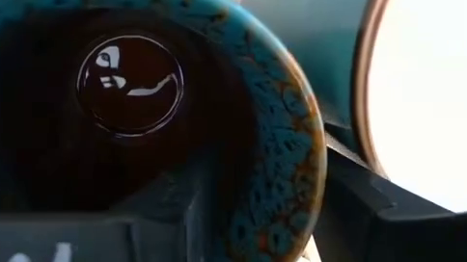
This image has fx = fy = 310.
What move in the plane at right angles to the fingers makes the tool tip face the white mug located at (464, 62) head-on? Answer: 0.057 metres to the right and 0.033 metres up.
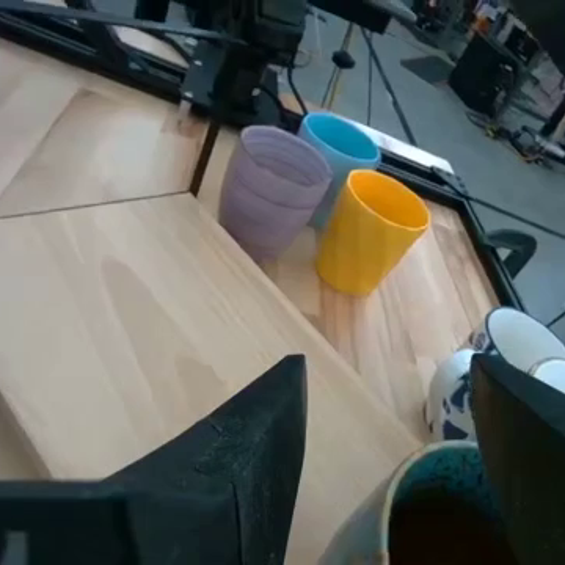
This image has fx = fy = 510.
What move in the plane at right angles to the fingers makes the tool tip face the dark brown mug located at (452, 499) head-on? Answer: 0.035 metres to the right and 0.108 metres down.
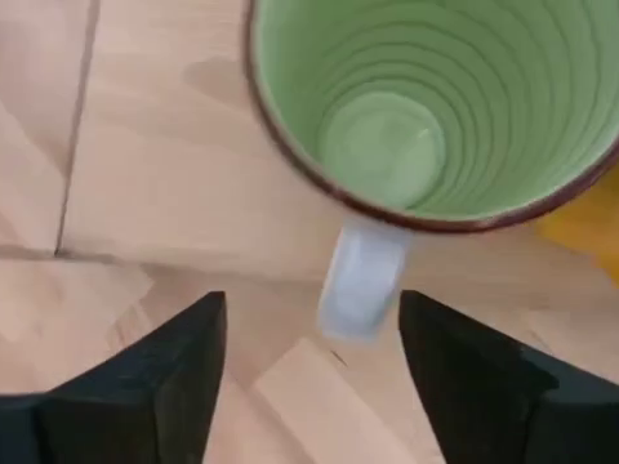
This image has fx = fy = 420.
What move in the plane at right angles to the fingers makes the tool tip face the green mug located at (455, 110) head-on? Answer: 0.060 metres to the right and 0.044 metres up.
